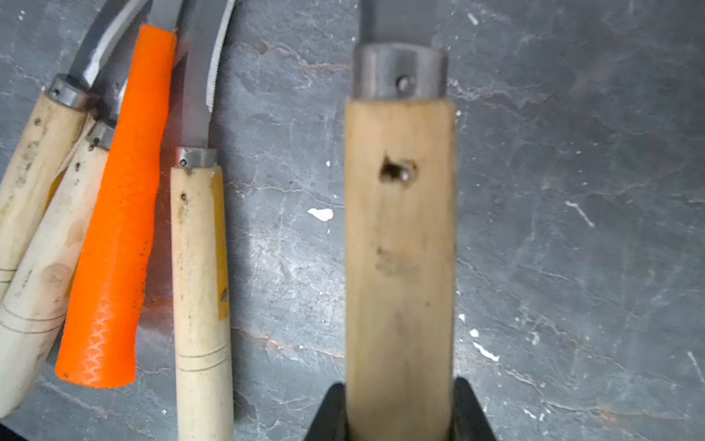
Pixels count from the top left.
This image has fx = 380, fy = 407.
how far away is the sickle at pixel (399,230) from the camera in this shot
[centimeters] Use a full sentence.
The sickle at pixel (399,230) is at a depth of 6.4 centimeters.
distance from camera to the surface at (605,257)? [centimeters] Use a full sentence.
The surface at (605,257) has a depth from the camera of 15.6 centimeters.
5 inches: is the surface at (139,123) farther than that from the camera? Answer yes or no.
Yes.
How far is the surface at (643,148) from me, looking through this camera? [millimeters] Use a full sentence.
Looking through the camera, the surface at (643,148) is about 144 millimeters away.
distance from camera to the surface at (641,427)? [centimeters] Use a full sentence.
The surface at (641,427) is at a depth of 16.7 centimeters.
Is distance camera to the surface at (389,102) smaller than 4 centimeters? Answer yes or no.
No.
